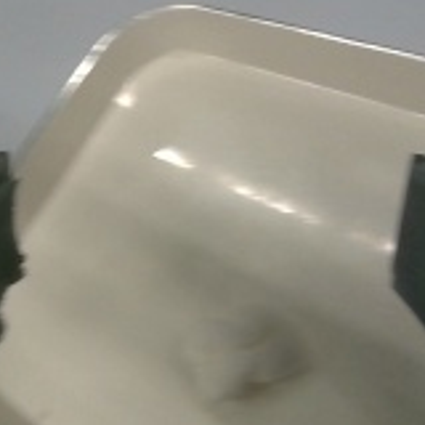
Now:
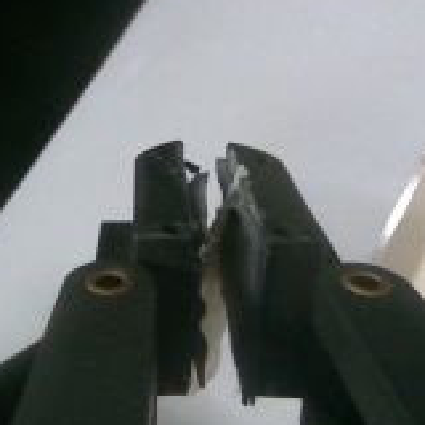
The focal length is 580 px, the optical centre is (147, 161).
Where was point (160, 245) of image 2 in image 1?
on the gripper
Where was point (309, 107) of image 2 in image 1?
out of view
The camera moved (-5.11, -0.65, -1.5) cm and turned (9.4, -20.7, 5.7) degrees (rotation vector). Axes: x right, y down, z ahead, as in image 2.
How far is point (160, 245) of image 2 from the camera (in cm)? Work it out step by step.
Match in image 1: it moves with the camera, so can't triangulate
Depth ~ 8.3 cm
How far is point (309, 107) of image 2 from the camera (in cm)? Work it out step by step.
Match in image 1: out of view, so can't triangulate
Depth ~ 30.7 cm
